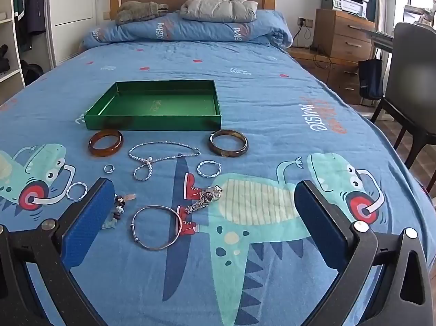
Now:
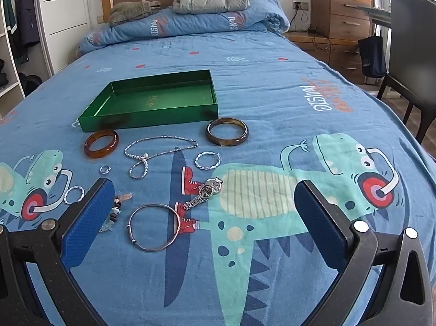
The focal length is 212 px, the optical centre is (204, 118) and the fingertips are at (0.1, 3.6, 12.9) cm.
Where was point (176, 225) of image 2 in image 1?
[177, 227]
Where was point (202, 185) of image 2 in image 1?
[203, 192]
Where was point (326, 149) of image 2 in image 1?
[319, 167]
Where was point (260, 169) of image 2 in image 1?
[257, 181]
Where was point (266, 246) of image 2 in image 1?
[260, 249]
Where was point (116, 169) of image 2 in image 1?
[120, 169]
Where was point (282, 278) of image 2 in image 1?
[274, 279]
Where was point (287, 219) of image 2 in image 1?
[280, 228]
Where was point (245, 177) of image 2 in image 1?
[243, 187]
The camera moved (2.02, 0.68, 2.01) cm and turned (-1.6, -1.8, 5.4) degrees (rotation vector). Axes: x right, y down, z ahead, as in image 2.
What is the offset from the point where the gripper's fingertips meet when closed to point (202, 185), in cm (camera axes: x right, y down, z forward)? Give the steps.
In image 1: (203, 192)
Lens distortion: small
Without the rotation = (203, 192) rotated by (1.6, 1.8, -5.4) degrees = (216, 185)
Disparity in x = 216 − 202 = 14 px
Pixels from centre = 216 − 204 = 12 px
Depth = (focal length × move right − pixels from centre × move ahead) ÷ disparity = (212 × 2.02 − 12 × 2.01) ÷ 14 = (428.24 − 24.12) ÷ 14 = 404.12 ÷ 14 = 28.9 cm
Right of the camera ≈ -0.3 cm
Down from the camera ≈ 9.6 cm
From the fingertips = (right, down, depth) − fingertips = (-0.3, 9.6, 28.9) − (0.1, 3.6, 12.9) = (-0.4, 6.0, 16.0) cm
Would closing now pinch that exact spot? no
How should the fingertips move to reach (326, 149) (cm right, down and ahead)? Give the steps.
In image 1: (319, 167)
Lens distortion: too large to triangulate
Estimated depth ≈ 30.7 cm
Right of the camera ≈ 20.2 cm
Down from the camera ≈ 5.3 cm
From the fingertips = (right, down, depth) − fingertips = (20.2, 5.3, 30.7) − (0.1, 3.6, 12.9) = (20.1, 1.7, 17.8) cm
Would closing now pinch that exact spot? no
